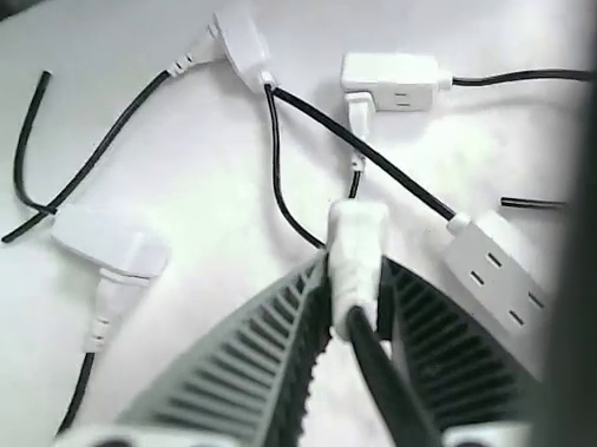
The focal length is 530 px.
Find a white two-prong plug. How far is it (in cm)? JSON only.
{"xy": [356, 228], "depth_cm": 12.4}
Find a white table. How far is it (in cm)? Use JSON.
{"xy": [178, 152], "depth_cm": 25.6}
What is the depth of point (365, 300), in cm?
11.4
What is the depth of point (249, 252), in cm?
23.8
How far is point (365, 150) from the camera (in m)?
0.232
